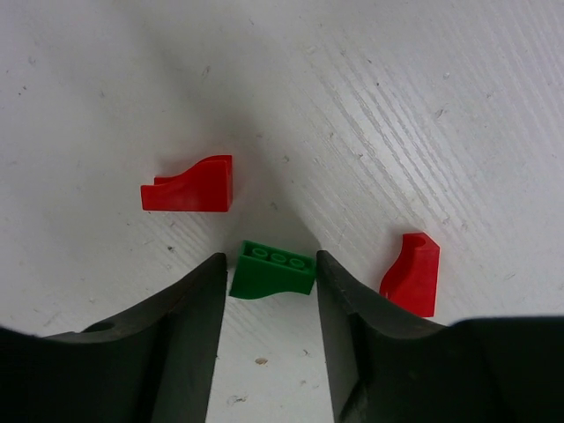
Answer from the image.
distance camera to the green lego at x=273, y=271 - 14.0 centimeters
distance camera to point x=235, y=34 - 12.4 centimeters
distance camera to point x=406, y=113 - 13.3 centimeters
